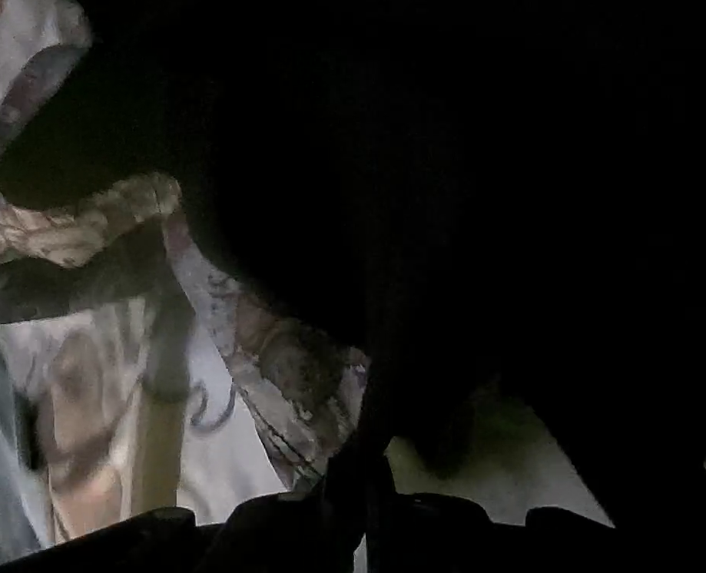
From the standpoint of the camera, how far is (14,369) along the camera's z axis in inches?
15.87

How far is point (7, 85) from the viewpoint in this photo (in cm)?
44.0

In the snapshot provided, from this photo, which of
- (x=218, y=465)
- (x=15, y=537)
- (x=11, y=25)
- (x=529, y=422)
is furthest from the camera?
(x=11, y=25)

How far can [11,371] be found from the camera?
406 millimetres

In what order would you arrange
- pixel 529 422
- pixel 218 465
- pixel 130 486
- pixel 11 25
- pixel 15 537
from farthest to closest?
pixel 11 25 > pixel 15 537 > pixel 130 486 > pixel 218 465 > pixel 529 422

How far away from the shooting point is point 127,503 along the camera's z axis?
0.940 feet

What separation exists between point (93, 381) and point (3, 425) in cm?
15.4

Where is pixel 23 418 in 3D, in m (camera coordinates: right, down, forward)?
(-0.254, 0.096, 0.379)

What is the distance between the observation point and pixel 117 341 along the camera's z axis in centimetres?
31.5

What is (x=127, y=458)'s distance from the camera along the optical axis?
290 mm

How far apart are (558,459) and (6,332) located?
442 millimetres

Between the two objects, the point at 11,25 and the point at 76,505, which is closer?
the point at 76,505

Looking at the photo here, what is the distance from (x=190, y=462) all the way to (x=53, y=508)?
171mm

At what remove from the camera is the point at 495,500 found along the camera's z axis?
0.548 feet

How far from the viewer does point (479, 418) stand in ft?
0.570

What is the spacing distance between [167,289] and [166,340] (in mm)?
25

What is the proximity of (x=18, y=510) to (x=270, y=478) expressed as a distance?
12.14 inches

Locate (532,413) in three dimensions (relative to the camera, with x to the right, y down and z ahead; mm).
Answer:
(53, 37, 161)

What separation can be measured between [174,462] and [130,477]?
0.038m

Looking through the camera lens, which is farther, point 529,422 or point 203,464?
point 203,464

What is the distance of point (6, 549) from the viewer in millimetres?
382

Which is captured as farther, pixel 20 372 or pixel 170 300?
pixel 20 372

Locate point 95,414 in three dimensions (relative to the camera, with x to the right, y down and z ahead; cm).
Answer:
(-16.0, 7.7, 32.4)
